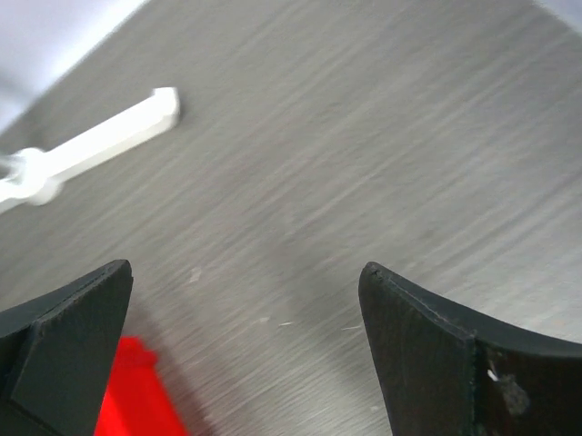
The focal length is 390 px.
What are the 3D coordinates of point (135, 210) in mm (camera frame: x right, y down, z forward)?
(-147, -7, 358)

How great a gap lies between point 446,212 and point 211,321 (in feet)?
0.64

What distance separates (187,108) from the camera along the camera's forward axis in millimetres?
372

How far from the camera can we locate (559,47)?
293mm

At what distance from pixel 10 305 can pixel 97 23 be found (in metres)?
0.33

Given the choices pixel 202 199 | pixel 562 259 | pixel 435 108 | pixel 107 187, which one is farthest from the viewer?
pixel 107 187

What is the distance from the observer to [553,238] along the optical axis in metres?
0.26

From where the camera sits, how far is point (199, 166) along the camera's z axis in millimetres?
350

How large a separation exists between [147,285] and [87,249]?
0.08m

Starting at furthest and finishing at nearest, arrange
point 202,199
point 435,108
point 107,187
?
1. point 107,187
2. point 202,199
3. point 435,108

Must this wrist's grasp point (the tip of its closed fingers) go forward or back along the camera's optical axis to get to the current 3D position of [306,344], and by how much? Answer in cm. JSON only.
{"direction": "forward", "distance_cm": 13.9}

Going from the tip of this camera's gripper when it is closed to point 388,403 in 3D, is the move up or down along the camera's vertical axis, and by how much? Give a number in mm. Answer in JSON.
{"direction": "down", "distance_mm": 37}

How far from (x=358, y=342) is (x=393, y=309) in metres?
0.17

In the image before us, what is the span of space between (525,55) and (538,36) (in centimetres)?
1.7

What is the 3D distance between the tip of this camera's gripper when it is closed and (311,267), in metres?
0.16

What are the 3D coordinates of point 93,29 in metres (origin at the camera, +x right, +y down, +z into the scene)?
(-0.231, -0.221, 0.437)

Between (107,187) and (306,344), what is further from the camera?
(107,187)

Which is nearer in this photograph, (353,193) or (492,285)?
(492,285)

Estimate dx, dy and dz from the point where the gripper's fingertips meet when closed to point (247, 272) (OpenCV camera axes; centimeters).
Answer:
(-1.6, 2.3, 16.5)

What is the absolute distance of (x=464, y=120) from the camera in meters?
0.30

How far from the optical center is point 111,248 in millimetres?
355

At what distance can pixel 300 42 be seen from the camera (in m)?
0.35

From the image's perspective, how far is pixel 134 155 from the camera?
37.5 cm

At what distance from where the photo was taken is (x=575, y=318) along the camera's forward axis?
9.85 inches

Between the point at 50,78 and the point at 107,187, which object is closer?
the point at 107,187

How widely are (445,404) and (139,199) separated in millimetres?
330

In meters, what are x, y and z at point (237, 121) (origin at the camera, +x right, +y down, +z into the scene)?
(-0.048, -0.087, 0.351)
